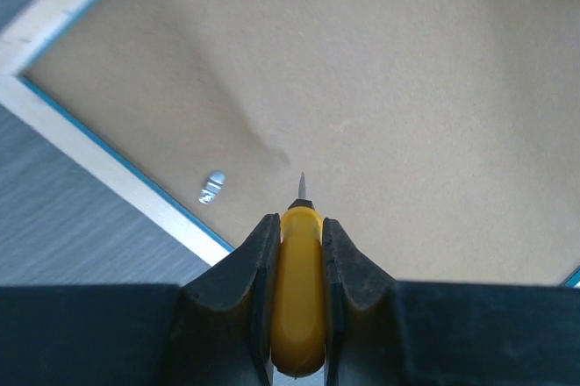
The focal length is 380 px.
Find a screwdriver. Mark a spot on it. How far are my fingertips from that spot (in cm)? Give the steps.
Where the fingertips would meet: pixel (298, 223), depth: about 14.9 cm
Screwdriver: pixel (309, 324), depth: about 4.5 cm
Ahead = object depth - fingertip depth = 4.5 - 14.9 = -10.4 cm
Right of the fingertips: about 0.3 cm
Down from the fingertips: about 0.0 cm
Straight-line distance = sqrt(ahead^2 + right^2 + down^2) = sqrt((-10.4)^2 + 0.3^2 + 0.0^2) = 10.4 cm
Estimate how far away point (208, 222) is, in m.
0.244
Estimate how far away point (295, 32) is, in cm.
22.0
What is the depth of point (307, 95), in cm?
23.3
